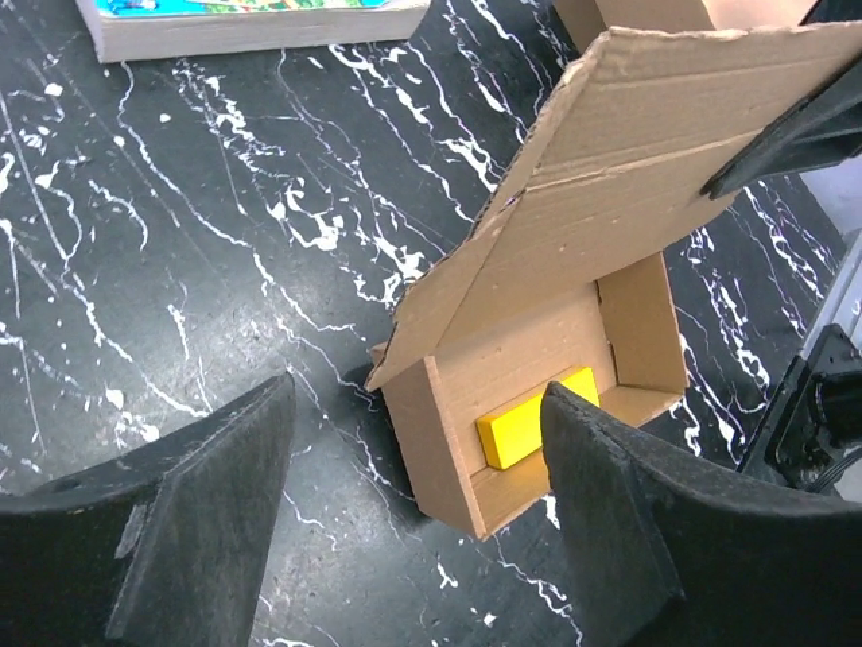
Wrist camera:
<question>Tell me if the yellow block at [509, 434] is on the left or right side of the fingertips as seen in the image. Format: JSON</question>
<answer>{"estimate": "right"}</answer>
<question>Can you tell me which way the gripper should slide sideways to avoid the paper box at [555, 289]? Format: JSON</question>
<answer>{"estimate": "left"}</answer>
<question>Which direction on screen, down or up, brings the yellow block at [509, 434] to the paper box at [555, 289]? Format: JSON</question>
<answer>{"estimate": "up"}</answer>
